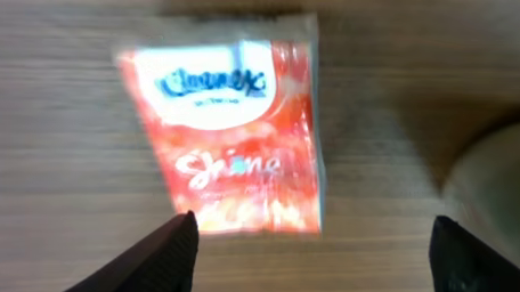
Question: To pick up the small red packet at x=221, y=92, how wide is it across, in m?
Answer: 0.050 m

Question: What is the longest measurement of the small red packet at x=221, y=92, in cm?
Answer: 7.3 cm

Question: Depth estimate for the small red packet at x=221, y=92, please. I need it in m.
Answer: 0.103 m

